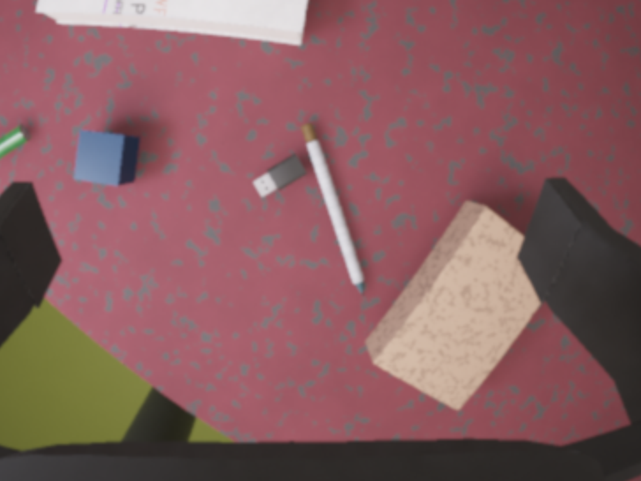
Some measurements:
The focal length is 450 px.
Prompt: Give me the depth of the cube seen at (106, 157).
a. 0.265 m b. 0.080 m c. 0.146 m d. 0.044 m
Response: a

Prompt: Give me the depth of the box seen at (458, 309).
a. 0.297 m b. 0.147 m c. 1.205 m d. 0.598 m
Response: a

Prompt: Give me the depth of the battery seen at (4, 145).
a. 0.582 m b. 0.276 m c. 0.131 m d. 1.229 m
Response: b

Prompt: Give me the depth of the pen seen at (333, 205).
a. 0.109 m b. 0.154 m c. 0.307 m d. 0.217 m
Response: c

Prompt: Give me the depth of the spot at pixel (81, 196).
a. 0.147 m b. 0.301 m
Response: b

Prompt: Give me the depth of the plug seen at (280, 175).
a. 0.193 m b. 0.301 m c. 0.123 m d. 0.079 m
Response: b

